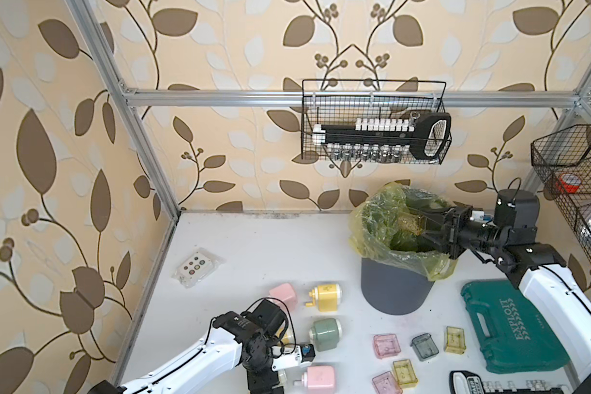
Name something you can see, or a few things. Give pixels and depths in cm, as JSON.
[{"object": "red tape roll", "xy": [568, 183], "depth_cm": 81.9}, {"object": "socket set in basket", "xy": [427, 136], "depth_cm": 85.0}, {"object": "grey trash bin", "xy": [388, 290], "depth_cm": 100.9}, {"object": "white button box in bag", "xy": [198, 264], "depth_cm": 105.1}]
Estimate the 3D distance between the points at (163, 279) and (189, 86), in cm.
55.2
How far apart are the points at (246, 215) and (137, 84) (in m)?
0.48
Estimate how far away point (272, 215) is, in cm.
122.0
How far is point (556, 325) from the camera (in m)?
0.51
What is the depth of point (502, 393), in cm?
84.5
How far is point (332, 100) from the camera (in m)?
0.93
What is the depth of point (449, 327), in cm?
92.9
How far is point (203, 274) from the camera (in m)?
1.06
